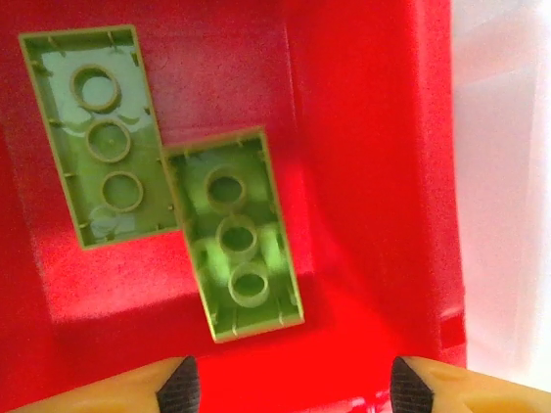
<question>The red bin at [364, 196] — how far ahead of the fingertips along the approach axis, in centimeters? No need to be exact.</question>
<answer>That'd be 3 cm.</answer>
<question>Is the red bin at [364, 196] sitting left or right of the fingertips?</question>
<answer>Right.</answer>
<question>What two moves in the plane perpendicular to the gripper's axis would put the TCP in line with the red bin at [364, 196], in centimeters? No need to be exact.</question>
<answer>It's 2 cm right and 4 cm up in the gripper's frame.</answer>
